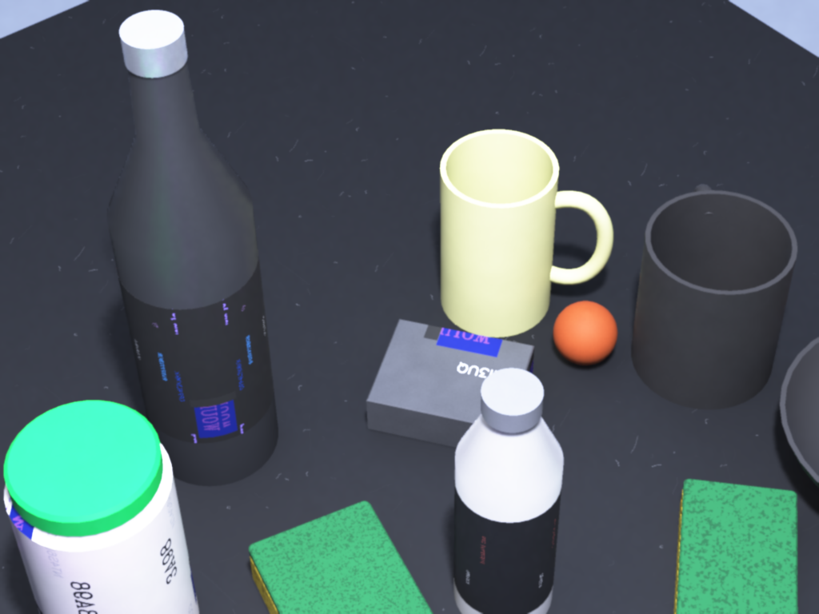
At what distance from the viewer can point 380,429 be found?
984mm

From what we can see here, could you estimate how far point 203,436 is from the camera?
92.6 cm

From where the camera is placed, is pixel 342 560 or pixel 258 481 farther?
pixel 258 481

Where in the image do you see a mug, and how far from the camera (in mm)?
(506, 238), 977 mm

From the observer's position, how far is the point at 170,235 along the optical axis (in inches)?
32.30

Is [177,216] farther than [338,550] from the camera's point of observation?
No

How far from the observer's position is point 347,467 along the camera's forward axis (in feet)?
3.175

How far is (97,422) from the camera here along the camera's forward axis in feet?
2.613

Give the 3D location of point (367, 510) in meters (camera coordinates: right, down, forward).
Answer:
(-0.023, 0.113, 0.909)

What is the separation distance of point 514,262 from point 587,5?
367 mm

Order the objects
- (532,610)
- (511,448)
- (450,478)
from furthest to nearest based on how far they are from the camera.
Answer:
(450,478) → (532,610) → (511,448)

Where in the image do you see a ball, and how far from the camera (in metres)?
(585, 332), 0.993 metres

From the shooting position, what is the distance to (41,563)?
2.575ft

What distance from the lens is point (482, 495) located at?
2.640ft

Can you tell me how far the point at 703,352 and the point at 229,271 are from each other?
0.292 m

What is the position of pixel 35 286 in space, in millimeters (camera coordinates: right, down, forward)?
(-247, -13, 1077)

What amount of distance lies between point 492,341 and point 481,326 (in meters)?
0.037

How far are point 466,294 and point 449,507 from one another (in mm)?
144

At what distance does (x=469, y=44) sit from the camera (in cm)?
125.2
